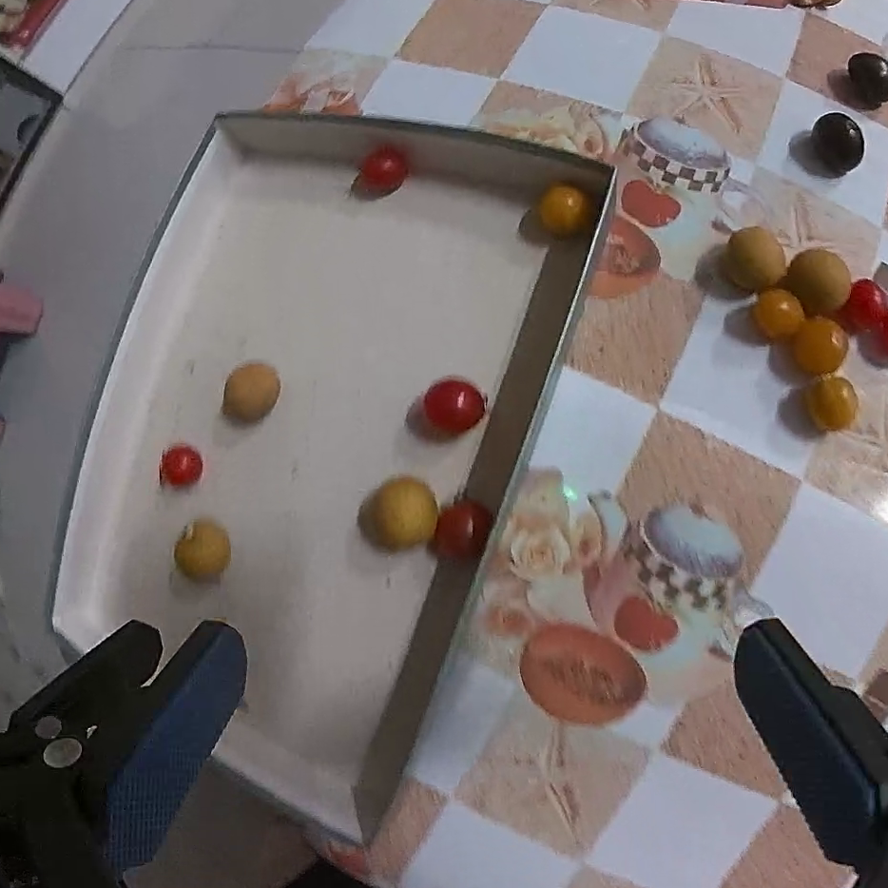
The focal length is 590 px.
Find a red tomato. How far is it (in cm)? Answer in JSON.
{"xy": [453, 405], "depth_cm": 21.9}
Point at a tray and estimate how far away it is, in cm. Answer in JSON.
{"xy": [362, 298], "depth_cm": 25.2}
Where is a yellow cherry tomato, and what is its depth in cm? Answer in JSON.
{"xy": [822, 344], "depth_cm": 19.8}
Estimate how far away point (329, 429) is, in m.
0.249
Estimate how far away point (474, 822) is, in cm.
22.7
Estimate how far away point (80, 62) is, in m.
1.028
